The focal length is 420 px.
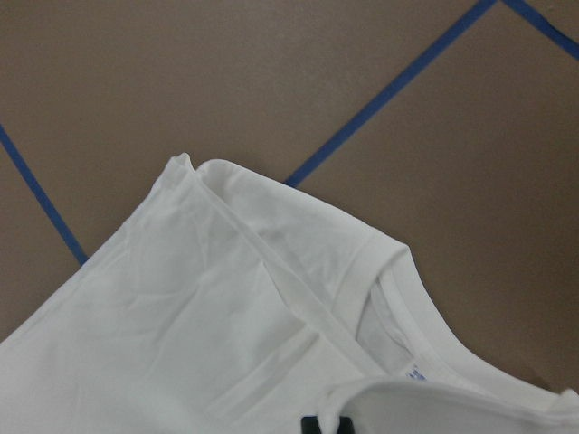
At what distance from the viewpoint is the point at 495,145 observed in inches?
11.71

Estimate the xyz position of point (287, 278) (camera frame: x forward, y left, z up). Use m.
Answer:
(0.311, 0.003, -0.046)

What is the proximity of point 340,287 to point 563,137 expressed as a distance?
18.6 centimetres

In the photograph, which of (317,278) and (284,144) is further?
(284,144)

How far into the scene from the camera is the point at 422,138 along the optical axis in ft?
1.017

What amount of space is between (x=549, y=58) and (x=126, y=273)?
0.364 m

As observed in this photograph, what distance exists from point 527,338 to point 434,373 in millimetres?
64

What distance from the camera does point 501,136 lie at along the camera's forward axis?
29.8 centimetres

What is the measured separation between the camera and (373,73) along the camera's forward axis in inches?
12.89

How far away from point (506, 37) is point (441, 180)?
11.8 cm

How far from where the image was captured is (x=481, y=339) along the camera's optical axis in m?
0.279

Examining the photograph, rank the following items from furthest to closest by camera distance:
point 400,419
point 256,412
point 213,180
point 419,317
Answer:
point 213,180 → point 256,412 → point 419,317 → point 400,419

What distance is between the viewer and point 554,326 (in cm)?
27.0

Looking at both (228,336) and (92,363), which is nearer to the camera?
(228,336)

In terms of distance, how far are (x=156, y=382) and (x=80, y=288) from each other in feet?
0.343

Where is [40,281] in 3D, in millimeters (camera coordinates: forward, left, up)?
(370, 222, -59)

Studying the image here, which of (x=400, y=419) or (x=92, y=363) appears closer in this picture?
(x=400, y=419)

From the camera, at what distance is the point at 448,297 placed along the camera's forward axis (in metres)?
0.287

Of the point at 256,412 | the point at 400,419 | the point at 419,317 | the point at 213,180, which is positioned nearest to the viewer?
the point at 400,419

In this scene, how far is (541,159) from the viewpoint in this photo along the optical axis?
28.9cm

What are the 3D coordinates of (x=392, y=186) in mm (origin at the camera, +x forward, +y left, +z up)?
(308, -75, 21)

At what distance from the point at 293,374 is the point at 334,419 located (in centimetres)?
15.7

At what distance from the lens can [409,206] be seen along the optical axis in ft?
0.993
